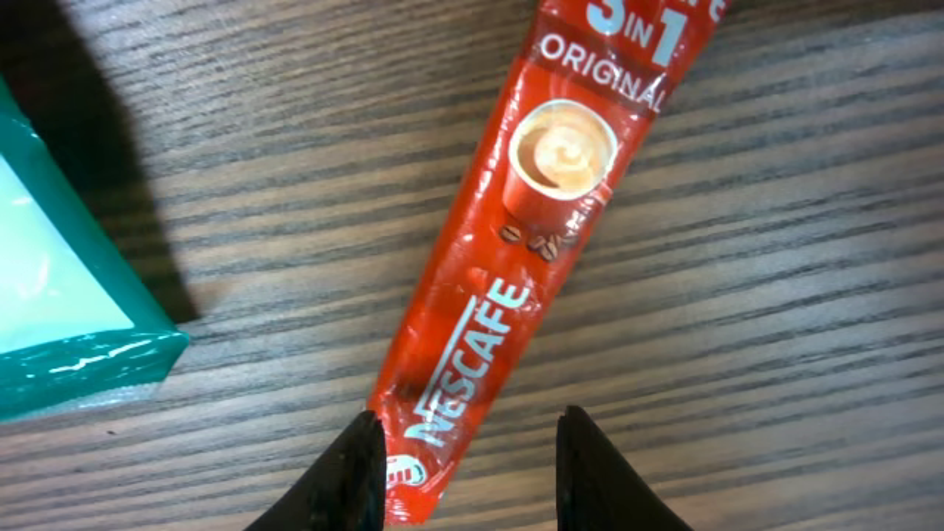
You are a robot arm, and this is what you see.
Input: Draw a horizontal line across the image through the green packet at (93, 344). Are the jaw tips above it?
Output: no
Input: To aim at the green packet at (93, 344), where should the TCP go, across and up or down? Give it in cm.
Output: left 7.5 cm / up 1.6 cm
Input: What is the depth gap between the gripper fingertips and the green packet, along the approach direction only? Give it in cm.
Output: 0.8 cm
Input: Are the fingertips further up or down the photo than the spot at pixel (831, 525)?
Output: up
